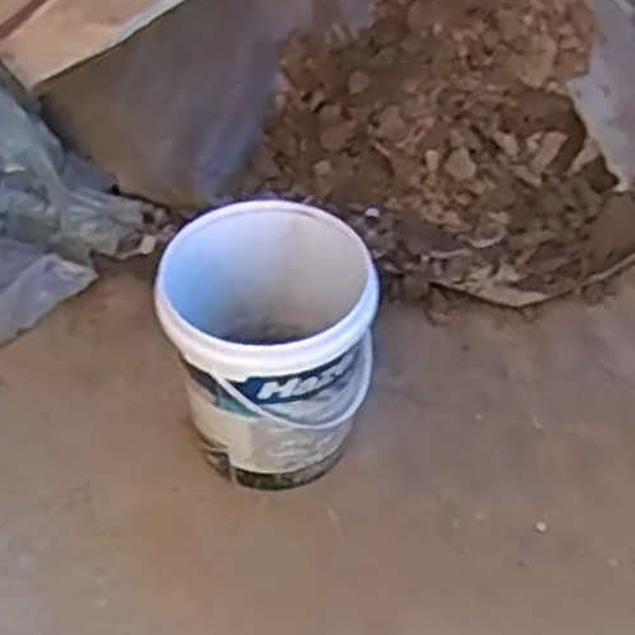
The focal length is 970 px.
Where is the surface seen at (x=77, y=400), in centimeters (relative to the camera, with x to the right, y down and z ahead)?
(-42.8, 14.8, 170.9)

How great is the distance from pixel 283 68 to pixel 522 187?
0.551m

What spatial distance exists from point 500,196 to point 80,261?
84.5cm

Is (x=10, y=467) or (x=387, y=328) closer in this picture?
(x=10, y=467)

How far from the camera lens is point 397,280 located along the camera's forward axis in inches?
73.27

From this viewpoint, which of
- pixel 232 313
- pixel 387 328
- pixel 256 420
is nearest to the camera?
pixel 256 420

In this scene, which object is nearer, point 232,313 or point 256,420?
point 256,420

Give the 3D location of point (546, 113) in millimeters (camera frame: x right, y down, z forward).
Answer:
(465, -414, 2008)

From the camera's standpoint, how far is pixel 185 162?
201.4 centimetres

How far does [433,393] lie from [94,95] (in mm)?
907

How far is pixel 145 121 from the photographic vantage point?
1.976m

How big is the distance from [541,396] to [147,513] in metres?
0.712

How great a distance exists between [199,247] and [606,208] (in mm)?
865

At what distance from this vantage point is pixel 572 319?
1.826 m

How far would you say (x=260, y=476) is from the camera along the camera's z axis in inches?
61.52

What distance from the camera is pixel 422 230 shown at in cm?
192.8

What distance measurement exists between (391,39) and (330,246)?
2.154 feet

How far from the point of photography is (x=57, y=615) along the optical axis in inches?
55.79

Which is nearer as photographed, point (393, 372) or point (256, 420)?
point (256, 420)

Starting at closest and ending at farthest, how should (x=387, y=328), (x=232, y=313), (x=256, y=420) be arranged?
(x=256, y=420) < (x=232, y=313) < (x=387, y=328)

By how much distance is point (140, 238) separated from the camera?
196.9cm

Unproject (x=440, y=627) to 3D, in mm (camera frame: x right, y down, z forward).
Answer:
(178, 454, 1418)

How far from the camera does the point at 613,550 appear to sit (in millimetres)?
1508
